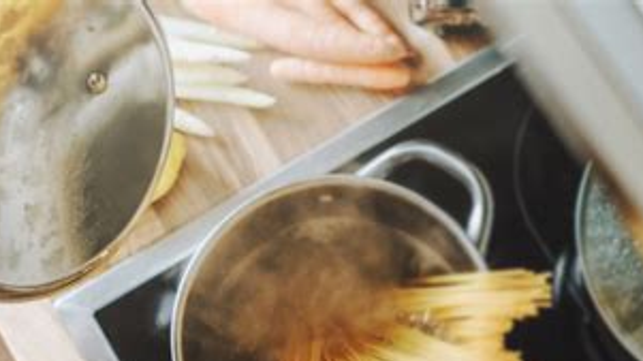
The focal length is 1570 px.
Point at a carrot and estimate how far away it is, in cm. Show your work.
Location: (342, 73)
Edges: (272, 69), (411, 80)
Size in the image = √((411 - 272)² + (80 - 69)²) = 139 px
True size ≈ 11.0 cm
Distance from the camera = focal length × true size / size in the image = 1570 × 11.0 / 139 = 124.2 cm
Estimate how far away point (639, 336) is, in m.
1.113
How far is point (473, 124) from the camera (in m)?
1.240
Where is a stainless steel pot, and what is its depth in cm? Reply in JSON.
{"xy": [274, 287], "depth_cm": 113.1}
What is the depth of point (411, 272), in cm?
113.9
